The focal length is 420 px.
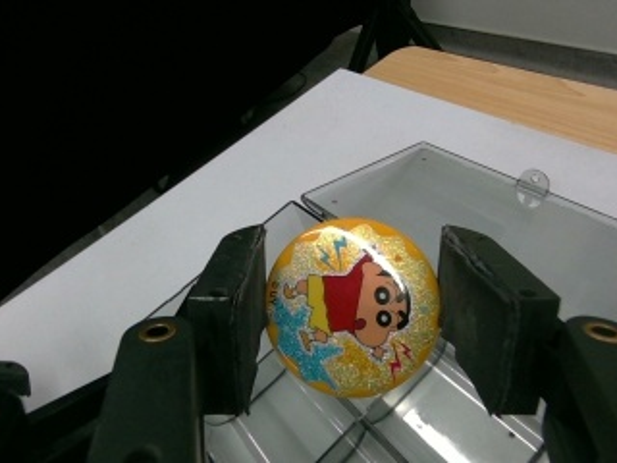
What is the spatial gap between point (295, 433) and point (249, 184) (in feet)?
0.699

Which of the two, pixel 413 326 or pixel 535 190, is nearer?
pixel 413 326

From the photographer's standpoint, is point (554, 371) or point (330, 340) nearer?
point (554, 371)

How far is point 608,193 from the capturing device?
25.7 centimetres

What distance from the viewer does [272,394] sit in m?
0.231

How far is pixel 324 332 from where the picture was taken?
0.089m

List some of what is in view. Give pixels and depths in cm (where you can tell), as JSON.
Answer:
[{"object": "white table", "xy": [226, 193], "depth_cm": 36.6}, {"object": "round glittery badge", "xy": [351, 307], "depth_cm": 8.9}, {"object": "clear divided box", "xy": [448, 427]}]

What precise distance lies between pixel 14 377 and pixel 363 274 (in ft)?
0.760

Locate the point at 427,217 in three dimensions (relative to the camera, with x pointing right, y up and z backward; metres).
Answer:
(0.080, 0.010, -0.283)

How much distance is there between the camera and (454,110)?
0.352 metres

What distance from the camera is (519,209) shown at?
10.47 inches

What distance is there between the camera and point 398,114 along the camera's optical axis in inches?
14.56

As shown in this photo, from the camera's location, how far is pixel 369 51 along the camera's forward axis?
1.404 m

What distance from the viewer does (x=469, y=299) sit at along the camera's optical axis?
0.079m

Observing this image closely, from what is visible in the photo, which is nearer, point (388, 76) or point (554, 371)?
point (554, 371)

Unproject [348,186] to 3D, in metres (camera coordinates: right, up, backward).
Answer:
(0.028, 0.031, -0.291)

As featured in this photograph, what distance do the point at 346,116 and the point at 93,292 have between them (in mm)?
263

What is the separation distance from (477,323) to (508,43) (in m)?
1.532
